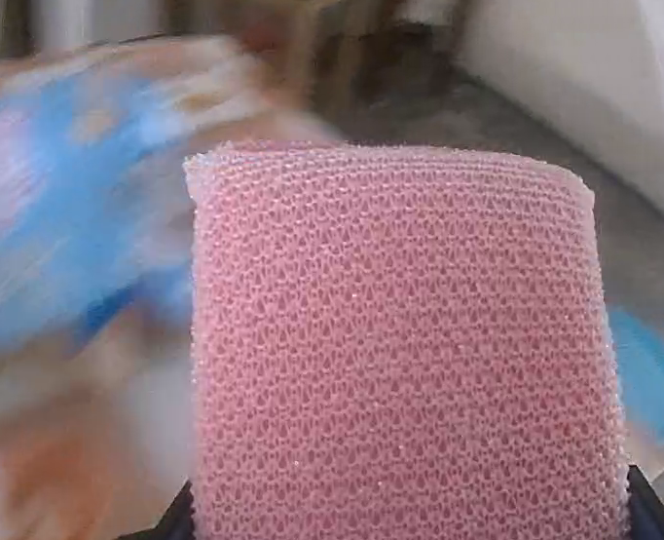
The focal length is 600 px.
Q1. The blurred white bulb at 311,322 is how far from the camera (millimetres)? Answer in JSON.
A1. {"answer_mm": null}

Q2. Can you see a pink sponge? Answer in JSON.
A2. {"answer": true}

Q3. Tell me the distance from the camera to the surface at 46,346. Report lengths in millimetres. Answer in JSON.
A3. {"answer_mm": 254}

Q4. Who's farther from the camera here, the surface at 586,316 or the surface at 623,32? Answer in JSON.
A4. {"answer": "surface at 623,32"}

